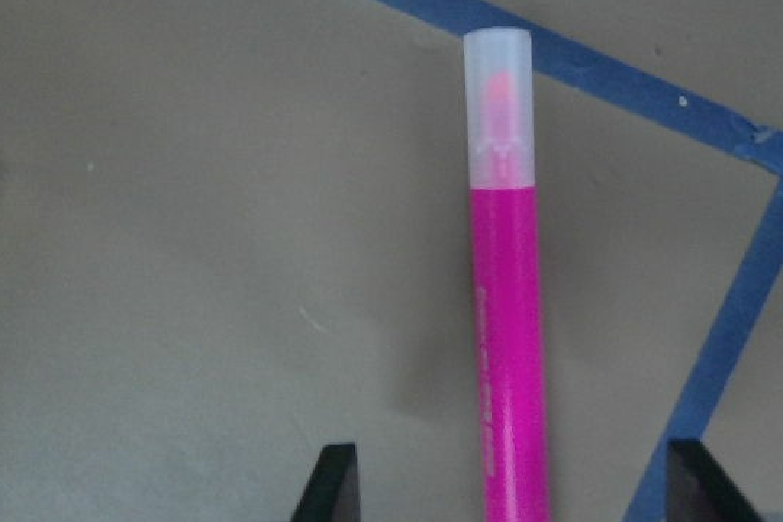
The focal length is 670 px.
Prompt: For the fingers to point straight at the pen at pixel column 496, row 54, how much horizontal and vertical travel is needed? Use m. Return JSON. Use signs: + is right and up.
Response: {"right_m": -0.003, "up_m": 0.098}

Prompt: Let me know the depth of the pen. Use m. Return JSON.
Response: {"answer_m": 0.154}

